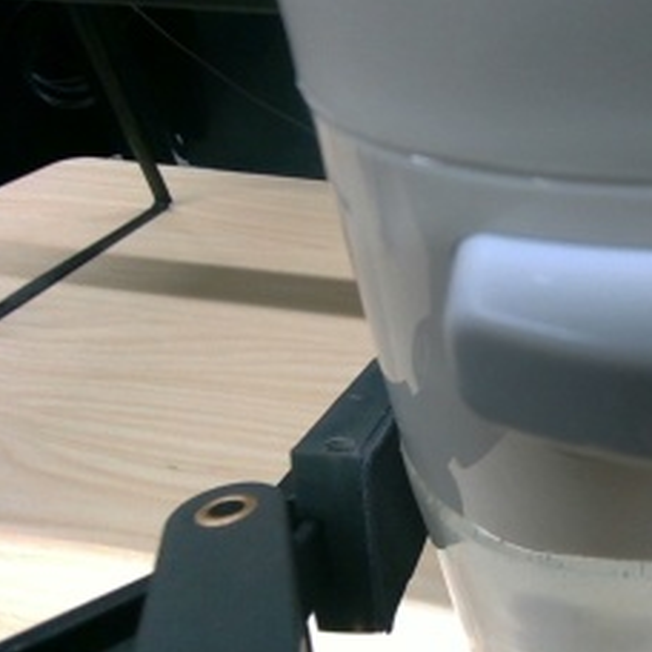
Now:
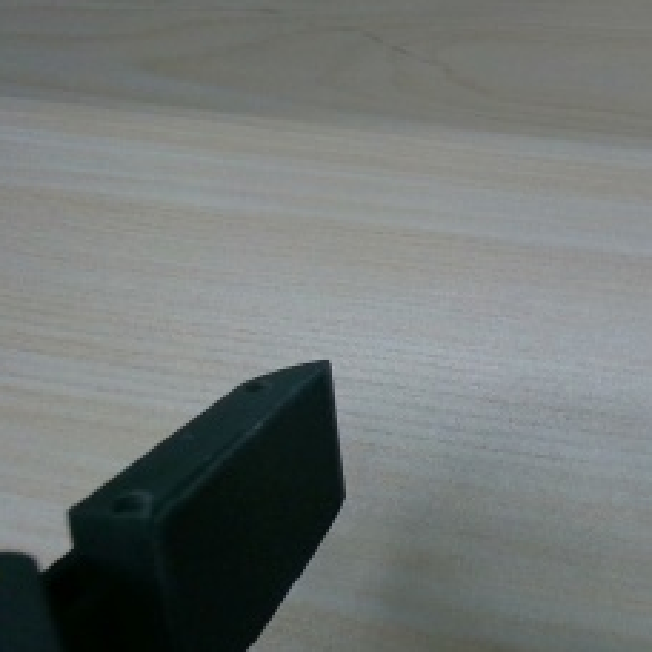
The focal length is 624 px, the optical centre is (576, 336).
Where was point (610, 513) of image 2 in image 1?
out of view
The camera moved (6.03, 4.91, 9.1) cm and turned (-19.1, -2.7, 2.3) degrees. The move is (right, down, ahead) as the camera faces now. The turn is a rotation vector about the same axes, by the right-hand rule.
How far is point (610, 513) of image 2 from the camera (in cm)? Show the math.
Match in image 1: out of view, so can't triangulate
Depth by eye ≈ 11.3 cm
